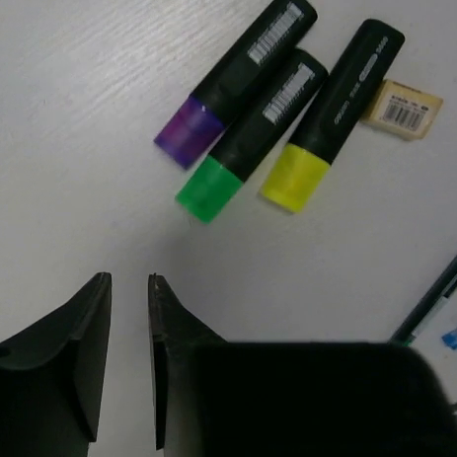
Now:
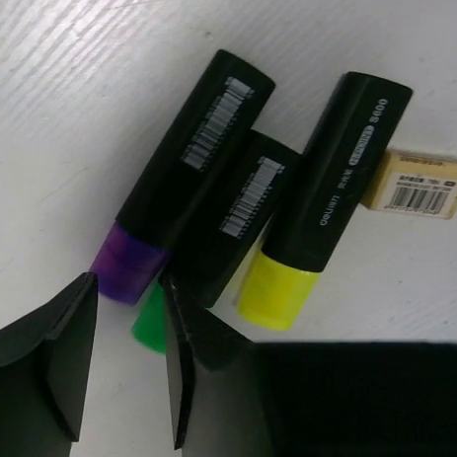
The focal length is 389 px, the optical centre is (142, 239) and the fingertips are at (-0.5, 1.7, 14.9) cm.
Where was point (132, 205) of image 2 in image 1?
[205, 83]
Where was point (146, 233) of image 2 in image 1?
[211, 105]
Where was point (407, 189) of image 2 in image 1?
[395, 106]
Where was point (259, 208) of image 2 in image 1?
[292, 103]
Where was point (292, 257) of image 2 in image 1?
[312, 144]
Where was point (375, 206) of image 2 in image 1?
[373, 117]
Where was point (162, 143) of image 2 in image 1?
[239, 39]
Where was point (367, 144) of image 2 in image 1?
[372, 67]
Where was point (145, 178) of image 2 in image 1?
[222, 62]
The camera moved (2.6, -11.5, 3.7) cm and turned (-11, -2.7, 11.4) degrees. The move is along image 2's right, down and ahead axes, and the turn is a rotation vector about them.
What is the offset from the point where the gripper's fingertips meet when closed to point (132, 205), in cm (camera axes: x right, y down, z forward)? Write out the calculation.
Match in image 1: (205, 83)
Lens distortion: small
Corrected for the turn = (205, 83) rotated by (11, 2.7, -11.4) degrees = (188, -26)
Disparity in y = -26 - 205 = -231 px
Pixels from centre = -26 - 239 = -265 px
Depth = (focal length × move down - pixels from centre × move ahead) / disparity = (389 × (-11.5) - (-265) × 3.7) / (-231) = (-4473.5 - (-980.5)) / (-231) = -3493 / (-231) = 15.1 cm
Right of the camera = (x - centre x) × depth / focal length = (132 - 142) × 15.1 / 389 = -0.4 cm
Down from the camera = (y - centre y) × depth / focal length = (205 - 239) × 15.1 / 389 = -1.3 cm
Offset = (right, down, depth) - fingertips = (-0.4, -1.3, 15.1) - (-0.5, 1.7, 14.9) = (0.1, -3.0, 0.2) cm
Between the fingers? no
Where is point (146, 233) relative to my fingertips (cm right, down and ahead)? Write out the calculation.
Match in image 1: (211, 105)
Lens distortion: small
Corrected for the turn = (211, 105) rotated by (11, 2.7, -11.4) degrees = (199, -1)
Disparity in y = -1 - 233 = -234 px
Pixels from centre = -1 - 239 = -240 px
Depth = (focal length × move down - pixels from centre × move ahead) / disparity = (389 × (-11.5) - (-240) × 3.7) / (-234) = (-4473.5 - (-888)) / (-234) = -3585.5 / (-234) = 15.3 cm
Right of the camera = (x - centre x) × depth / focal length = (146 - 142) × 15.3 / 389 = 0.2 cm
Down from the camera = (y - centre y) × depth / focal length = (233 - 239) × 15.3 / 389 = -0.2 cm
Offset = (right, down, depth) - fingertips = (0.2, -0.2, 15.3) - (-0.5, 1.7, 14.9) = (0.7, -1.9, 0.4) cm
Between the fingers? no
